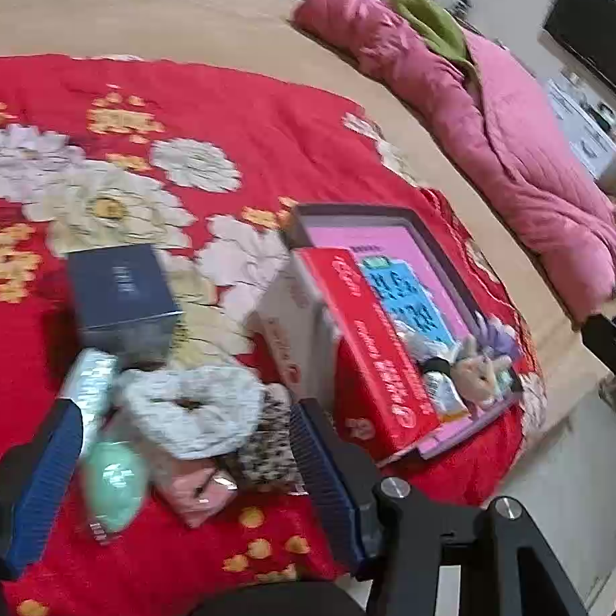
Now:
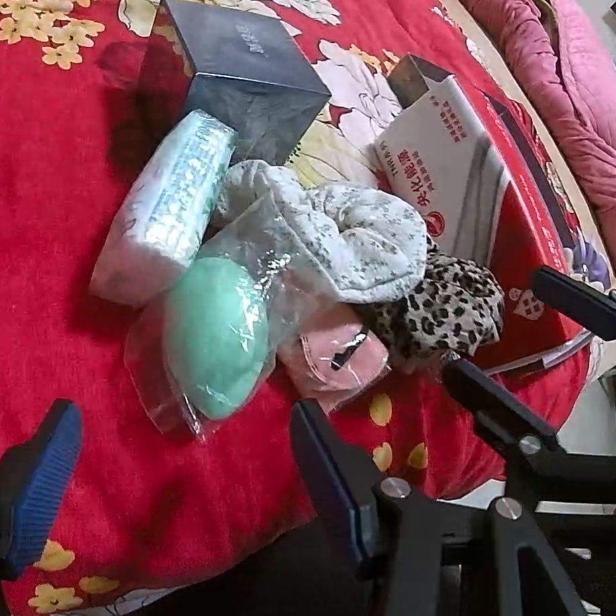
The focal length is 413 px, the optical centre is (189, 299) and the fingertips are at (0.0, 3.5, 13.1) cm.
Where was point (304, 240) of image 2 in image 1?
[150, 431]
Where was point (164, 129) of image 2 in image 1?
[72, 359]
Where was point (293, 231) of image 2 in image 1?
[142, 427]
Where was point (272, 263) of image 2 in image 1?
[139, 442]
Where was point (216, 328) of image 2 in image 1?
[104, 483]
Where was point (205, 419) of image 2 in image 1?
[110, 533]
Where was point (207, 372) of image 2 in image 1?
[102, 509]
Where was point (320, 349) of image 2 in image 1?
[184, 486]
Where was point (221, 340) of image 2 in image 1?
[107, 490]
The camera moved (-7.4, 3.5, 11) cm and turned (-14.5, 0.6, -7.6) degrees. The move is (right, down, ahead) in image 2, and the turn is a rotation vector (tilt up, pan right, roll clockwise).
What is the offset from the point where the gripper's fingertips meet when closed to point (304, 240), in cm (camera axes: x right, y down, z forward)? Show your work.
In image 1: (150, 431)
Lens distortion: small
With the camera's turn undone = (150, 431) rotated by (14.5, -0.6, 7.6) degrees = (138, 316)
Shift in x = 138 - 304 = -166 px
Pixels from centre = 138 - 189 = -51 px
Depth = (focal length * move right - pixels from centre * move ahead) / shift = (413 * (-7.4) - (-51) * 11) / (-166) = (-3056.2 - (-561)) / (-166) = -2495.2 / (-166) = 15.0 cm
Right of the camera ≈ 4.4 cm
Down from the camera ≈ -2.2 cm
Offset = (right, down, depth) - fingertips = (4.4, -2.2, 15.0) - (0.0, 3.5, 13.1) = (4.4, -5.7, 1.9) cm
Would the fingertips close on that exact spot? no
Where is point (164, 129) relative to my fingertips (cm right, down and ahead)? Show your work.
In image 1: (72, 359)
Lens distortion: too large to triangulate
Depth by eye ≈ 18.6 cm
Right of the camera ≈ -1.2 cm
Down from the camera ≈ -8.1 cm
Offset = (right, down, depth) - fingertips = (-1.2, -8.1, 18.6) - (0.0, 3.5, 13.1) = (-1.2, -11.6, 5.5) cm
Would the fingertips close on that exact spot? no
